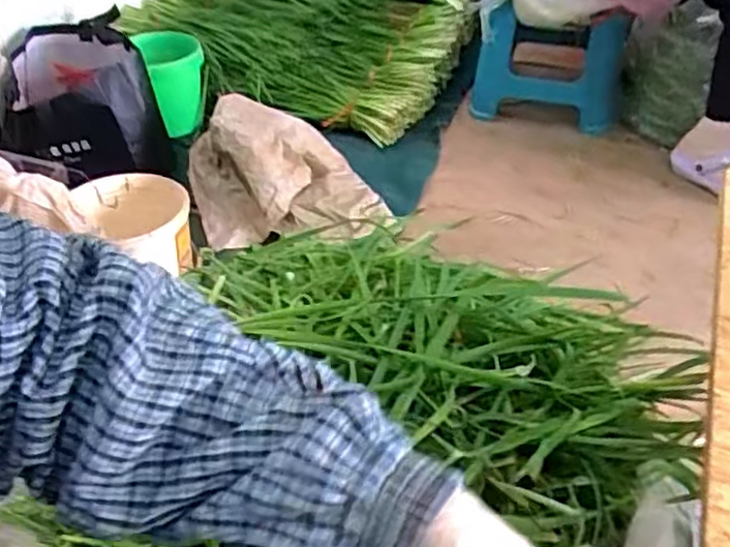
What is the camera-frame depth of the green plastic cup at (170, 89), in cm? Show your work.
Edges: (152, 31), (192, 134)
Actual size across the line of sight ≈ 22.7 cm
Apparent size = sqrt((192 - 152)^2 + (134 - 31)^2) = 110 px
Focal length ≈ 710 px
Distance = focal length * actual size / apparent size = 710 * 22.7 / 110 = 146.5 cm
